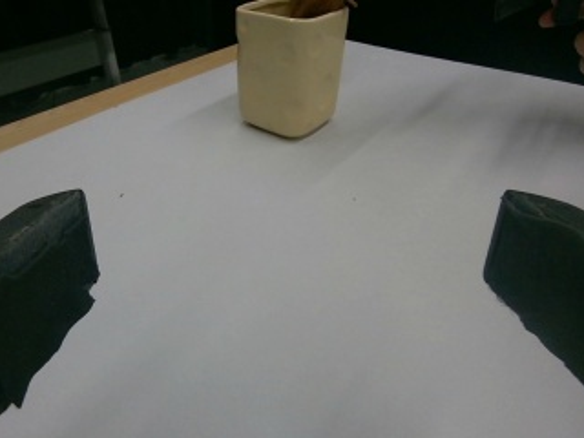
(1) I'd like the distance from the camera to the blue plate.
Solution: Blue plate not found
(2) Find the cream square cup and give the pixel.
Solution: <291, 68>
(3) What depth does the camera see the point at <548, 81> at?
Solution: 54.2 cm
